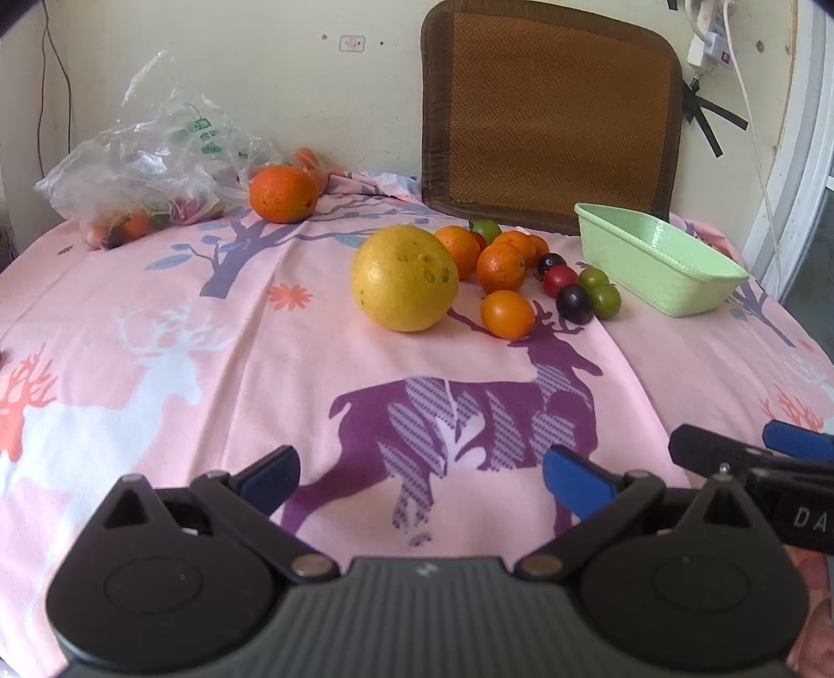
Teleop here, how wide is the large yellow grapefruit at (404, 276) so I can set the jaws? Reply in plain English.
62 mm or so.
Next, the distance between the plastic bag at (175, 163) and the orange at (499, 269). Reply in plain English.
388 mm or so.
